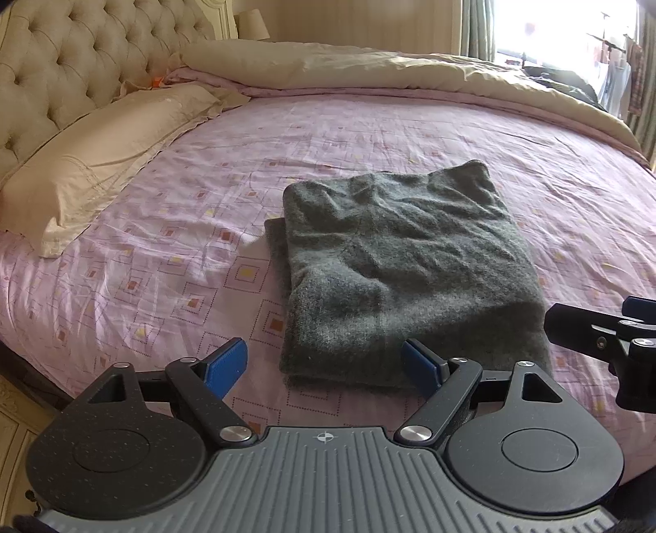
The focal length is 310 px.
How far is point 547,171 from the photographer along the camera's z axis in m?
0.412

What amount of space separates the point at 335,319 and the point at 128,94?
3.451 ft

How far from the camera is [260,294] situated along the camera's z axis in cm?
25.7

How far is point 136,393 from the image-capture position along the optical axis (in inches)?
2.74

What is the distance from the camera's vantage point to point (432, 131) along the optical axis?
517mm

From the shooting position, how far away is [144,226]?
0.345 m

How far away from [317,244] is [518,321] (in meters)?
0.167

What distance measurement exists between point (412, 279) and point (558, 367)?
0.153 metres

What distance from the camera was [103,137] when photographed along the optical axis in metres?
0.461

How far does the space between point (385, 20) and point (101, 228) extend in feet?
7.861

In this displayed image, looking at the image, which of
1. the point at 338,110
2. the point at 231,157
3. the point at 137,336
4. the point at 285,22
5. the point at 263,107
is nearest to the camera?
the point at 137,336

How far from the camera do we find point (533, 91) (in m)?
0.668

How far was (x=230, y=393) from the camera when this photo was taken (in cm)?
20.3

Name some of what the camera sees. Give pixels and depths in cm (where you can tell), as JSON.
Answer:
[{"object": "beige duvet", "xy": [389, 70], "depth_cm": 72.8}, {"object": "tufted headboard", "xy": [70, 70]}, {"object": "pink patterned bedsheet", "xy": [164, 262], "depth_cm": 28.7}, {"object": "beige pillow", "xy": [94, 163], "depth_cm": 42.8}, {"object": "dark grey knitted garment", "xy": [402, 270], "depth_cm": 21.5}, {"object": "window", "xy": [545, 33]}]

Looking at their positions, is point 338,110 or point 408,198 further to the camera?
point 338,110

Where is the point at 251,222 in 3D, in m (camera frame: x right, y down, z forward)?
(-0.081, -0.057, 0.326)

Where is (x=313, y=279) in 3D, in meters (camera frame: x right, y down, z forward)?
(-0.007, 0.004, 0.186)

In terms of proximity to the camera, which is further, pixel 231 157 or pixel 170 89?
pixel 170 89
